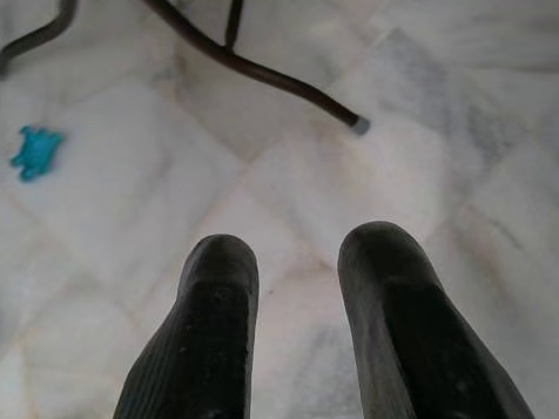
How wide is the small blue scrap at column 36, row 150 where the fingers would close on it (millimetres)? 58 millimetres wide.
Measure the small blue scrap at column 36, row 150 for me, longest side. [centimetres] Somewhere around 9.8 centimetres.
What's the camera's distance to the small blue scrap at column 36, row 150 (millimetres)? About 772 millimetres from the camera.
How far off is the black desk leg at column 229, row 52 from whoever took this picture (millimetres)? Roughly 623 millimetres from the viewpoint.
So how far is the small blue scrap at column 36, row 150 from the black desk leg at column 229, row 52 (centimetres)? About 37.3 centimetres, straight-line.
